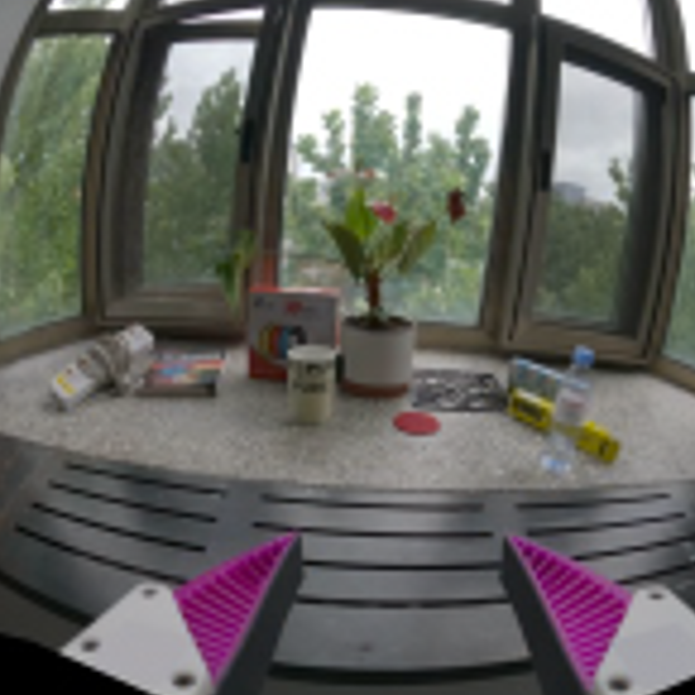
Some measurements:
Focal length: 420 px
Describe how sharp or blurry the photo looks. Soft and somewhat blurry
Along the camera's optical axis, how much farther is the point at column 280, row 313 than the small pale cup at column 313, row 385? About 18.6 cm
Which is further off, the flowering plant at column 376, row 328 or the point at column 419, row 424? The flowering plant
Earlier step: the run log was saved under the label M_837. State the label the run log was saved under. M_837
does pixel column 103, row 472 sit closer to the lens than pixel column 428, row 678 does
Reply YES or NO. NO
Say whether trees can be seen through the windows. Yes, they can
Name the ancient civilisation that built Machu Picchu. The Inca
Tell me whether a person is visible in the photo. No, nobody is visible
